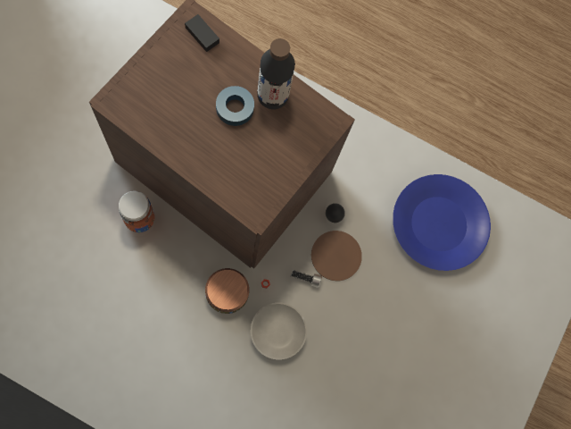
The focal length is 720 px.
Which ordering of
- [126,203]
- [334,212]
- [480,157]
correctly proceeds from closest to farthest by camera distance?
[126,203]
[334,212]
[480,157]

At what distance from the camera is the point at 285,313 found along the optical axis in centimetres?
141.0

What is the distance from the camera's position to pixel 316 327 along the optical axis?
1.415 metres

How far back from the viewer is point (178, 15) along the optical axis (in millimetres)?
1261

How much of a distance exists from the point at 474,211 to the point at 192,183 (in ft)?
2.060

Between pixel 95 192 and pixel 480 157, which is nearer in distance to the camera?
pixel 95 192

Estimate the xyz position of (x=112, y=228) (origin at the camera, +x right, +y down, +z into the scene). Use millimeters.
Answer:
(-344, 28, 1435)

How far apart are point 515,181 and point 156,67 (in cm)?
151.7

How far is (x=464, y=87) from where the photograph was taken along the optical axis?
8.072 ft

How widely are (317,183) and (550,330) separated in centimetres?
55.7

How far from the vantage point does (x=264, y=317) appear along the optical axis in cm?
140.5

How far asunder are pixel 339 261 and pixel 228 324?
0.834 ft

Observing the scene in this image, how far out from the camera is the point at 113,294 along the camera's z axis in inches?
55.13

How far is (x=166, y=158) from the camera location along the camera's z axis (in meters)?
1.190

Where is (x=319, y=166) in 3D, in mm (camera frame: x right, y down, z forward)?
(59, -82, 1247)

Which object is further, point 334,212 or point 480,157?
point 480,157

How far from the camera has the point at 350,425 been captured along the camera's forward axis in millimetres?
1371

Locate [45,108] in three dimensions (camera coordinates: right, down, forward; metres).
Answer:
(-0.496, -0.219, 1.490)

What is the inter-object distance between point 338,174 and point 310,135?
0.295 meters

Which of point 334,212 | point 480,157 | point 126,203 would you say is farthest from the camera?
point 480,157

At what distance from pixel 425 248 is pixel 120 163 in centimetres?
63.8

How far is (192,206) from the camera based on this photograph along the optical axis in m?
1.326

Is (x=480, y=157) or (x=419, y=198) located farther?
(x=480, y=157)
